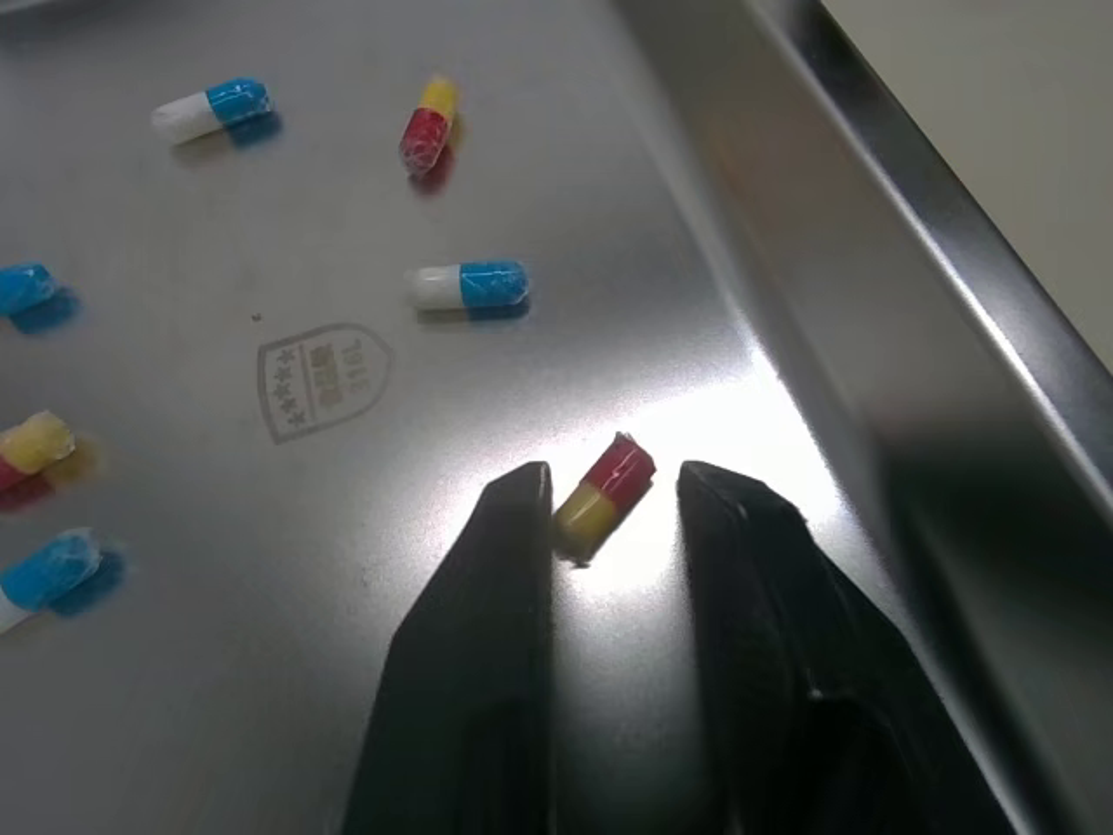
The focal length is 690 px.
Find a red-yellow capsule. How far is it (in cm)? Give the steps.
Pixel: (602, 494)
Opposite edges: (558, 554), (643, 449)
Apparent size = sqrt((643 - 558)**2 + (554 - 449)**2) = 135 px
Actual size ~ 2.0 cm
Distance = focal length * actual size / apparent size = 690 * 2.0 / 135 = 10.2 cm
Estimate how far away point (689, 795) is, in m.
0.088
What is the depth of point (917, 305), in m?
0.098
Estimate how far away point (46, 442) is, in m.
0.109
